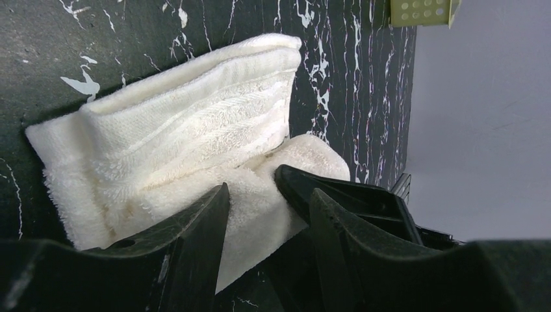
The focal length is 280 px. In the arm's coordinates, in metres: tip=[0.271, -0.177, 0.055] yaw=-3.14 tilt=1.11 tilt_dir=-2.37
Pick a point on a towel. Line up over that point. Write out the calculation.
Towel: pixel (186, 132)
Spot straight below the gripper: (250, 190)
Error right in the image ≈ -0.027 m
Error up in the image ≈ 0.034 m
Image right, in the arm's axes = (cos(yaw), sin(yaw)) = (cos(-3.14), sin(-3.14)) = (-1.000, -0.002)
Image up, in the arm's axes = (-sin(yaw), cos(yaw)) = (0.002, -1.000)
Move = error right × image right + error up × image up = -0.027 × (-1.000, -0.002) + 0.034 × (0.002, -1.000) = (0.027, -0.034) m
Target = tip + move = (0.271, -0.177) + (0.027, -0.034) = (0.298, -0.211) m
Distance to move = √(0.027² + (-0.034)²) = 0.043 m
Lined up to begin with (within 0.02 m)? 0.043 ≥ 0.02, so no
